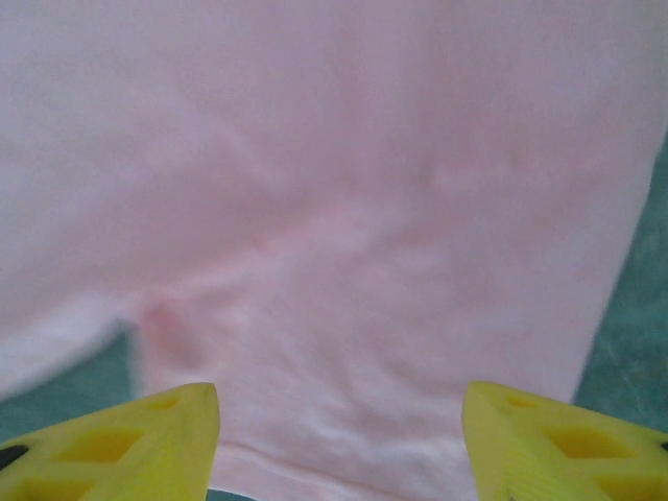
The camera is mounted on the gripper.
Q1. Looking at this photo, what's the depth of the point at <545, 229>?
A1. 153 mm

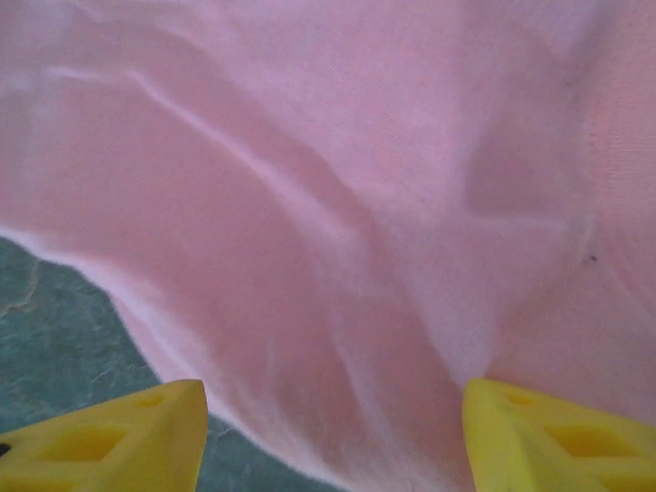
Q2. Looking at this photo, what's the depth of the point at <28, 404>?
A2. 174 mm

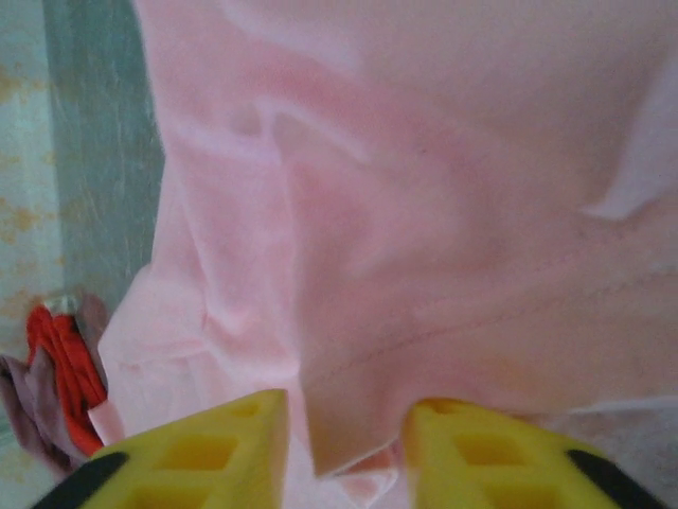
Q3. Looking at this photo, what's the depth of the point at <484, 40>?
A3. 71 mm

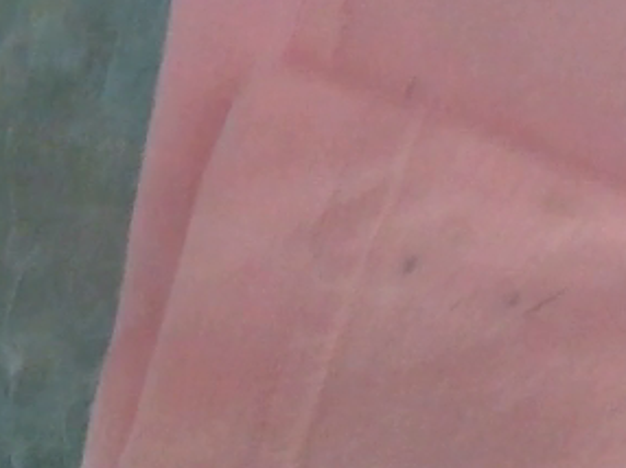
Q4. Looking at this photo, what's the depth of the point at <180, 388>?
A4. 124 mm

